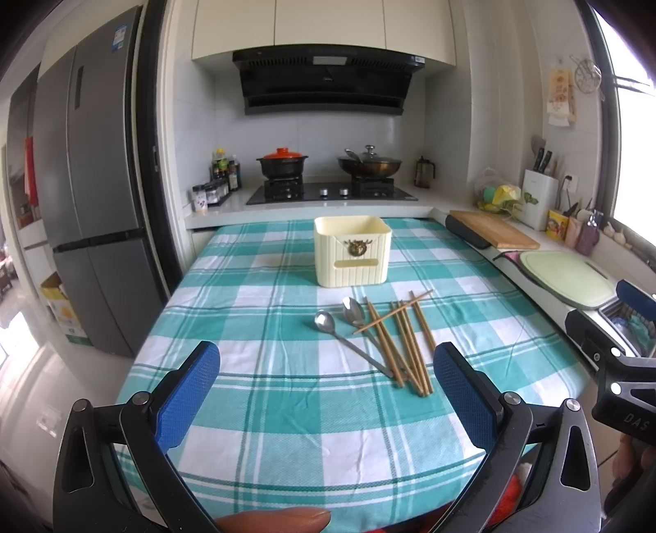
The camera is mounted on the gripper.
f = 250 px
Width of the cream utensil holder please. Report lengths in cm. No need to be exact. 16 cm
Estimate the real-world distance between the wooden board at pixel (499, 234) and the teal checked cloth at pixel (297, 420). Report lengths in cm. No need to be exact. 77 cm
The teal checked cloth or the wooden board at pixel (499, 234): which one is nearer the camera? The teal checked cloth
